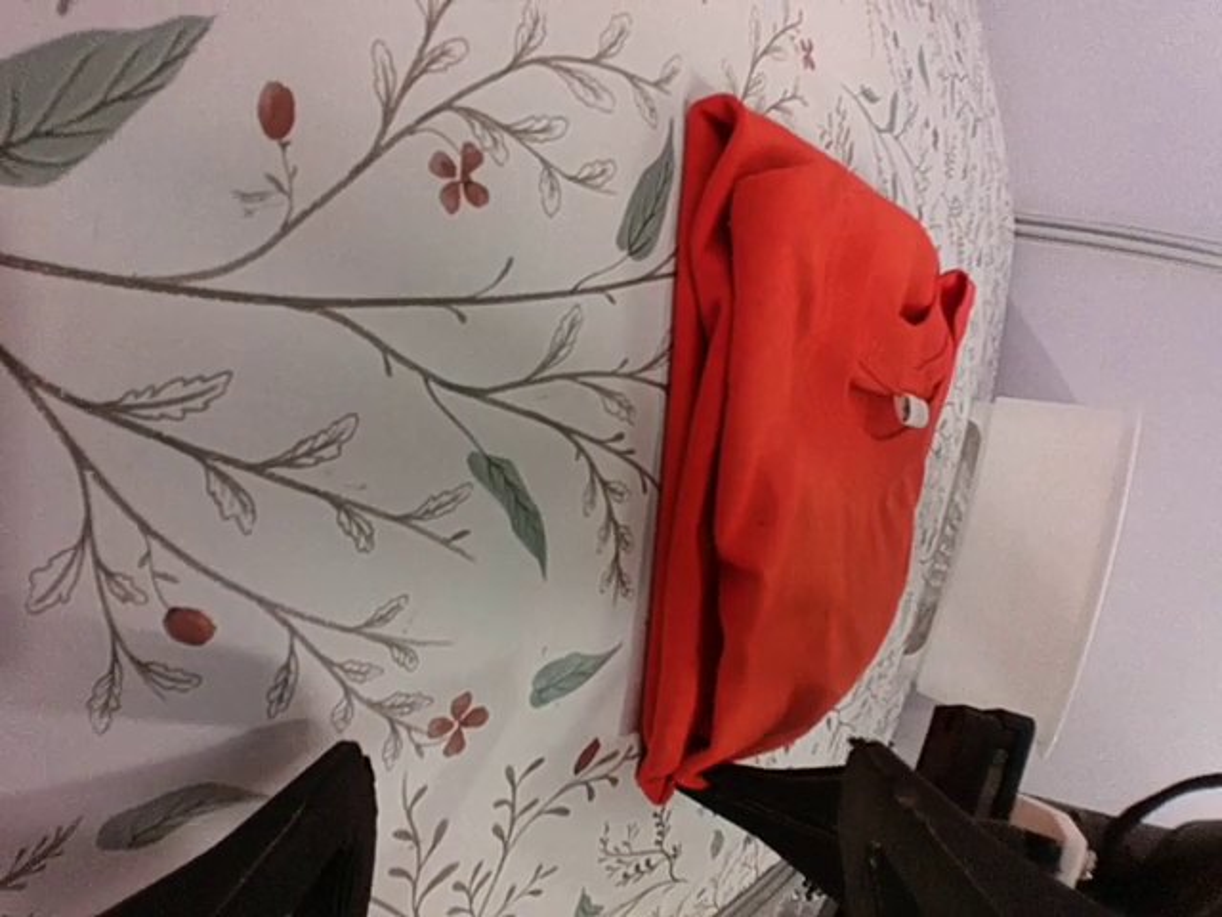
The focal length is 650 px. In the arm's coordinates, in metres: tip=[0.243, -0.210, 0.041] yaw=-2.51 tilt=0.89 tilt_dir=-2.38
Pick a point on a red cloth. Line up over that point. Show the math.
Red cloth: at (816, 314)
Spot straight below the gripper: (445, 676)
Offset right in the image: about 0.103 m
Offset up in the image: about 0.060 m
Image right, in the arm's axes = (cos(yaw), sin(yaw)) = (cos(-2.51), sin(-2.51)) = (-0.807, -0.590)
Image up, in the arm's axes = (-sin(yaw), cos(yaw)) = (0.590, -0.807)
Move = offset right * image right + offset up * image up = 0.103 * (-0.807, -0.590) + 0.060 * (0.590, -0.807) = (-0.048, -0.109) m
Target = tip + move = (0.243, -0.210) + (-0.048, -0.109) = (0.195, -0.319) m
Length of the move = sqrt((-0.048)^2 + (-0.109)^2) = 0.119 m
Already lined up (within 0.02 m)? 0.119 >= 0.02, so no
